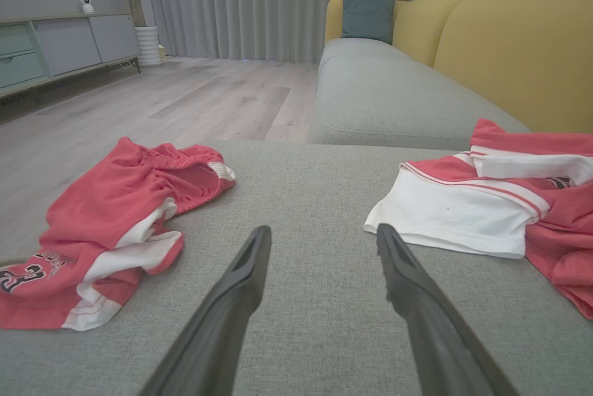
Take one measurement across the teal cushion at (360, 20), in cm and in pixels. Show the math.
Real span ≈ 42.9 cm
Opposite edges: (343, 20), (392, 22)
Span in pixels = √((392 - 343)² + (22 - 20)²) = 49 px
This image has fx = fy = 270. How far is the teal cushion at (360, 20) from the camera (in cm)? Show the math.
Distance = focal length · real span / span in pixels = 270 · 42.9 / 49 = 236.4 cm
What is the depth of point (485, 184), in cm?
26.2
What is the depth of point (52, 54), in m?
1.62
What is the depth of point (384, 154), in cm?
41.3
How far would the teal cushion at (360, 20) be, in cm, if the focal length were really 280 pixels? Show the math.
Distance = focal length · real span / span in pixels = 280 · 42.9 / 49 = 245.1 cm
